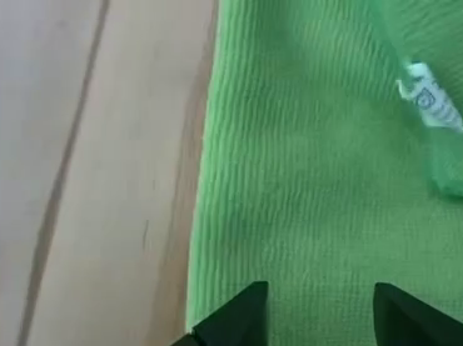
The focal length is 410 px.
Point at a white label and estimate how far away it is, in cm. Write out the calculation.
Pixel: (432, 103)
Opposite edges: (402, 63), (447, 128)
Size in the image = sqrt((447 - 402)^2 + (128 - 63)^2) = 79 px
Actual size: about 2.5 cm
Depth = focal length * actual size / size in the image = 410 * 2.5 / 79 = 13.0 cm
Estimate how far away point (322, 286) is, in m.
0.119
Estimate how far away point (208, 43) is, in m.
0.137
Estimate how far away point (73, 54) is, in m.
0.130
